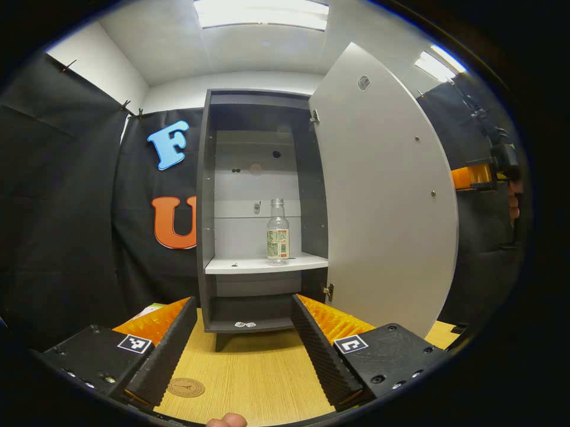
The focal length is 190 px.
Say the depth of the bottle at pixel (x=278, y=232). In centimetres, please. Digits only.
48.2
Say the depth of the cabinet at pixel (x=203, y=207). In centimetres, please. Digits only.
43.3
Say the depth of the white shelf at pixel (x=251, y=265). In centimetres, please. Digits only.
50.7
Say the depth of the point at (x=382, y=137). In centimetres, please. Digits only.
30.4
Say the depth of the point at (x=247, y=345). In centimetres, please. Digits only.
47.0
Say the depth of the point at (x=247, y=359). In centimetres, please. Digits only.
39.1
